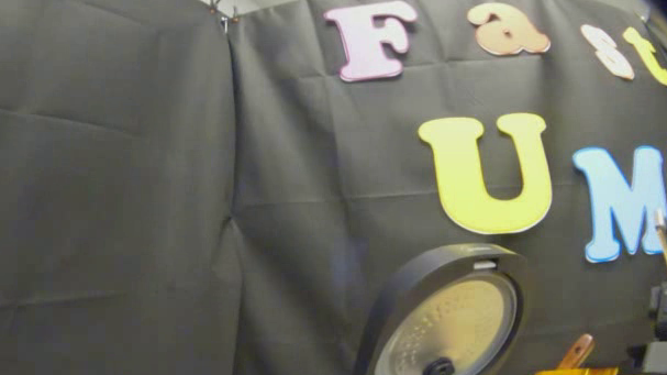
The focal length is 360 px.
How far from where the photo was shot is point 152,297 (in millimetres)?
695

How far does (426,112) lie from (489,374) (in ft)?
2.644

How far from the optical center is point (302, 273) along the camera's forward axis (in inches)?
38.03

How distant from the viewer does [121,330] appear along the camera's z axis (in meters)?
0.589

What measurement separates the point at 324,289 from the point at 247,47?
40.32 inches

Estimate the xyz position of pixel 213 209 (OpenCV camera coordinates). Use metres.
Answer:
(-0.343, 0.070, 0.965)

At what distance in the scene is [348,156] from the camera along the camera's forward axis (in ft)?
3.412

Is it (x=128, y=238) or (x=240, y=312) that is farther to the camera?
(x=240, y=312)

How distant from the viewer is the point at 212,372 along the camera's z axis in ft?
2.659

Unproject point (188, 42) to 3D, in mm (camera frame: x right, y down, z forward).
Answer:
(-440, -578, 1032)

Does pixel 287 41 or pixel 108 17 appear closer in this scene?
pixel 108 17

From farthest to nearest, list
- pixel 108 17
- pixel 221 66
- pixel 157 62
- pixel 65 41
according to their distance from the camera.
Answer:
pixel 221 66 > pixel 157 62 > pixel 108 17 > pixel 65 41

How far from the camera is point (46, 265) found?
0.470m

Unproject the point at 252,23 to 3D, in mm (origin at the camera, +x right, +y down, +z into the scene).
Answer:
(-267, -767, 1274)

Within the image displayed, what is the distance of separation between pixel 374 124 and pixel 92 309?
0.928 metres

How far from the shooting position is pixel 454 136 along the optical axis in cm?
96.6

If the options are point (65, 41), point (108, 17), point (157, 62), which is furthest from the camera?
point (157, 62)

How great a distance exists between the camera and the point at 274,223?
40.35 inches

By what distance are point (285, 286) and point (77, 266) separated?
585mm

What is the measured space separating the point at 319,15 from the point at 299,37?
0.142m

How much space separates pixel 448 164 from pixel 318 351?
69.1 centimetres

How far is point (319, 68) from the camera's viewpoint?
115.0cm
